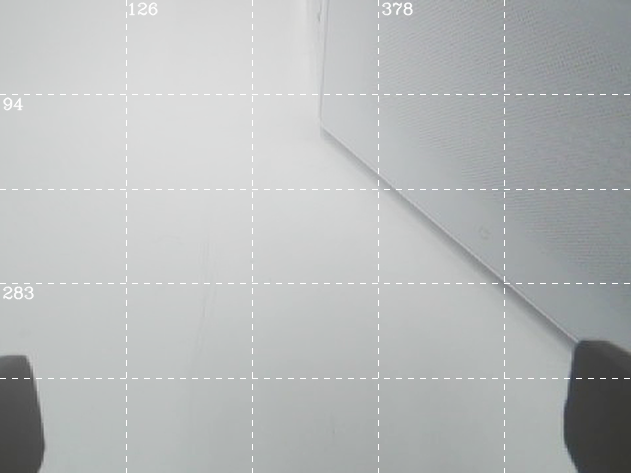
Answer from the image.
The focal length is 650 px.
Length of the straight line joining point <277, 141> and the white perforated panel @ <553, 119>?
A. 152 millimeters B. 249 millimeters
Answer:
B. 249 millimeters
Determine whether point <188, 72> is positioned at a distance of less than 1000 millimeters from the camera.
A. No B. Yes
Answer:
B. Yes
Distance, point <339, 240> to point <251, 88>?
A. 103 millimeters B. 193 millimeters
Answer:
B. 193 millimeters
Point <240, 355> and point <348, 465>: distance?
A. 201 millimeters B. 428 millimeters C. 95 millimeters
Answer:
C. 95 millimeters
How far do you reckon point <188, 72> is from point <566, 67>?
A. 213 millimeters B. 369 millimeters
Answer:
B. 369 millimeters
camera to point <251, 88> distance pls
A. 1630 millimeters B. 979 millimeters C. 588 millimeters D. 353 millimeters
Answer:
C. 588 millimeters
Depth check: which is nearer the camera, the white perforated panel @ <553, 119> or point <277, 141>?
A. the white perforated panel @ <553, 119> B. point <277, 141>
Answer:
A. the white perforated panel @ <553, 119>
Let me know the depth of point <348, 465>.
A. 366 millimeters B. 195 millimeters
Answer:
A. 366 millimeters
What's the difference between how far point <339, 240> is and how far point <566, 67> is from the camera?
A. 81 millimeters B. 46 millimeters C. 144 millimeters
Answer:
C. 144 millimeters
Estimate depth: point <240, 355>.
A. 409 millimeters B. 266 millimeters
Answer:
A. 409 millimeters
